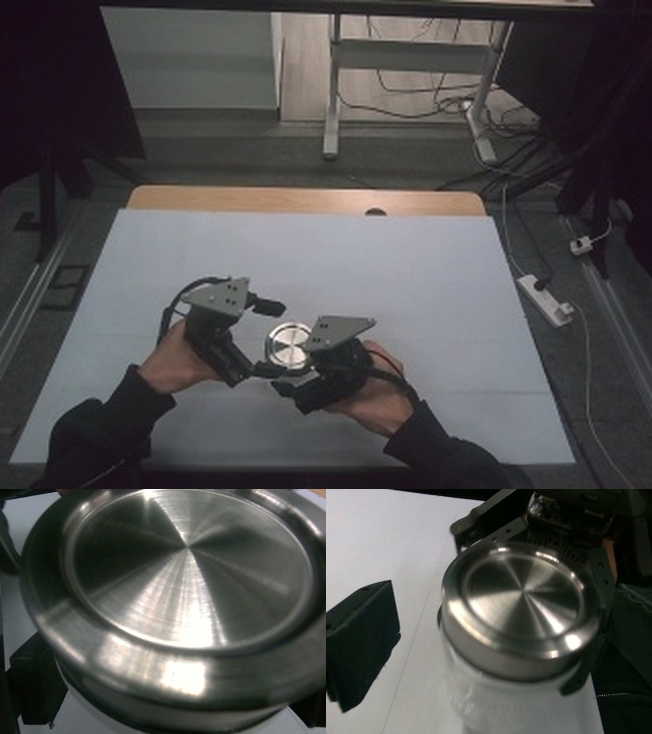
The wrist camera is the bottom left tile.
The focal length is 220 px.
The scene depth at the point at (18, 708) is 6.9cm.
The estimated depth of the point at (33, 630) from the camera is 20.9cm.
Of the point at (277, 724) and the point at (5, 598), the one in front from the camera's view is the point at (277, 724).
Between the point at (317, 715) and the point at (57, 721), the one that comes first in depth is the point at (317, 715).
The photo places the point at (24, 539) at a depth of 29.2cm.
